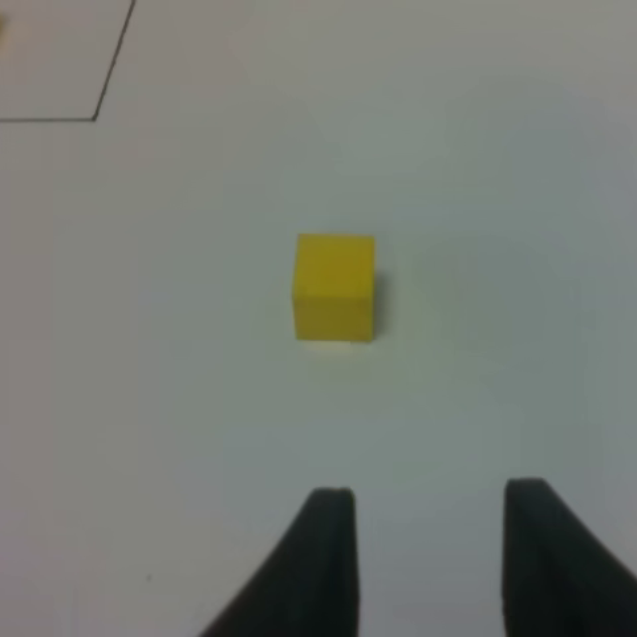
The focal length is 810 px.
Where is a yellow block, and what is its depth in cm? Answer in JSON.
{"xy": [332, 285], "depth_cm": 39.3}
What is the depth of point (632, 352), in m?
0.426
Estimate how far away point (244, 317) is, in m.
0.426
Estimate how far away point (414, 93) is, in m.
0.544
